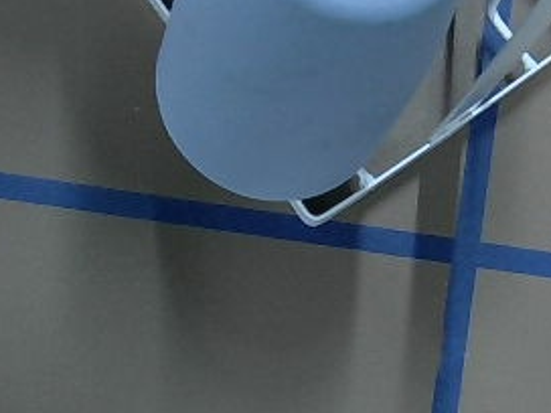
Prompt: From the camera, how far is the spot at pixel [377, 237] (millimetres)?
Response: It's roughly 361 mm from the lens.

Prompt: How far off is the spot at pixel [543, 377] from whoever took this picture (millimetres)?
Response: About 355 mm from the camera.

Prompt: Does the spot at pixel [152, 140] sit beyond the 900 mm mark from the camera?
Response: no

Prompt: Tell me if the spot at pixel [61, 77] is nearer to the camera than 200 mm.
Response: no

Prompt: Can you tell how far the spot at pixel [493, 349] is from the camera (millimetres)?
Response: It's about 356 mm away.

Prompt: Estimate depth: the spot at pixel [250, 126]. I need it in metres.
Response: About 0.25 m from the camera.

